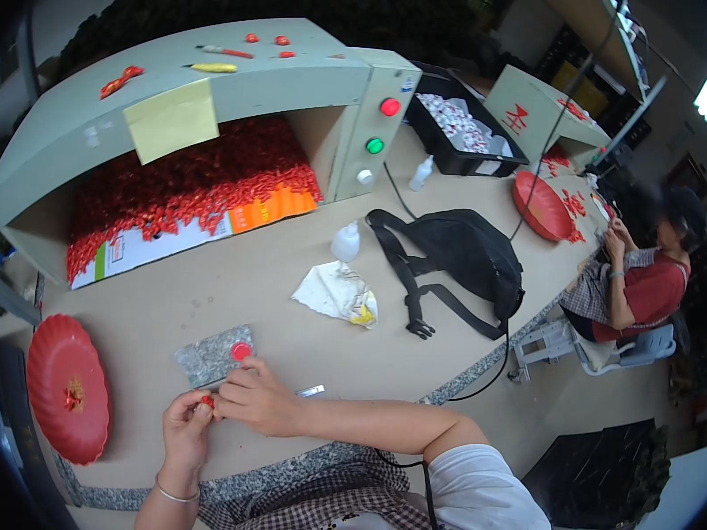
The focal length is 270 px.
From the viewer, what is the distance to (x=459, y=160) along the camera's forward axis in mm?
619

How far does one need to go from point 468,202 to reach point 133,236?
0.754 m

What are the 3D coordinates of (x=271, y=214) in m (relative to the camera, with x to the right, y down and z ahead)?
(-0.147, -0.089, 0.468)

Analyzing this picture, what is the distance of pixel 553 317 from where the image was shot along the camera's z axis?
1.046m

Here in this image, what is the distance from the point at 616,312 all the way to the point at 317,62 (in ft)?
3.684

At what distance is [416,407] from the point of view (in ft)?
1.051

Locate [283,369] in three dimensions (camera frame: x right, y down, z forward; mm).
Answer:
(-105, 157, 377)

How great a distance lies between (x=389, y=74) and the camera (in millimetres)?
302

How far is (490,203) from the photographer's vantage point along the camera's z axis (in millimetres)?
651

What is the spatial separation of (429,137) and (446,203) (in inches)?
8.97

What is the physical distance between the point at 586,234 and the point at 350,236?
40.13 inches

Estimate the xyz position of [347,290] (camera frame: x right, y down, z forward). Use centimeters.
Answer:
(-0.9, 4.2, 44.1)

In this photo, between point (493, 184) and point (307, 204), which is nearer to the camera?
point (307, 204)

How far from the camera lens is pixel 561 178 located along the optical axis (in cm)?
98.2

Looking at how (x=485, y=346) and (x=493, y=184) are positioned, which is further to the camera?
(x=493, y=184)

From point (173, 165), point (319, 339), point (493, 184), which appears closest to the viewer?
point (319, 339)

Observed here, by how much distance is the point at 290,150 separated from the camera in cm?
53.0

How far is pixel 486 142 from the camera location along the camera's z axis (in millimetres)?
808

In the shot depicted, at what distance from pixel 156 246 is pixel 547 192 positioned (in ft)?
3.812

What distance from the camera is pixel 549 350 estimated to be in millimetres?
1054

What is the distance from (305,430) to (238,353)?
141mm

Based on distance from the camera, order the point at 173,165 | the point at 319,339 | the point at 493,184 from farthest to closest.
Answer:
1. the point at 493,184
2. the point at 173,165
3. the point at 319,339
